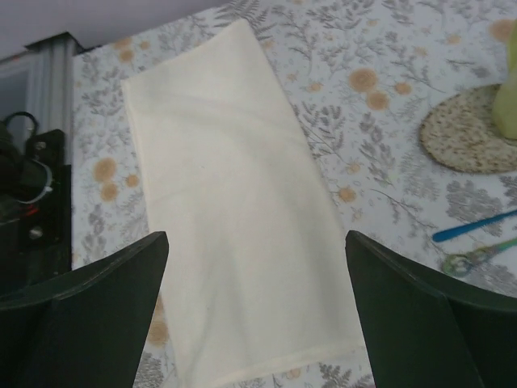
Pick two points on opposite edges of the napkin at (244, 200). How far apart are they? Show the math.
True span ≈ 24.4 cm
Edge pixels: (147, 219), (324, 185)
Apparent span = √((324 − 147)² + (219 − 185)²) = 180 px
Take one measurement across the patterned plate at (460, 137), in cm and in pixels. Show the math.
True span ≈ 8.7 cm
Edge pixels: (426, 150), (496, 128)
Apparent span = √((496 − 426)² + (150 − 128)²) = 73 px
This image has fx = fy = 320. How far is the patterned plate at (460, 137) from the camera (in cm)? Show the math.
Depth = focal length × true span ÷ apparent span = 320 × 8.7 ÷ 73 = 38.1 cm
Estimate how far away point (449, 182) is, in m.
0.378
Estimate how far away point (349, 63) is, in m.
0.462
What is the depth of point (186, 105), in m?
0.492
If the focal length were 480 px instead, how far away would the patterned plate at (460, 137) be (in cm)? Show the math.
Depth = focal length × true span ÷ apparent span = 480 × 8.7 ÷ 73 = 57.2 cm
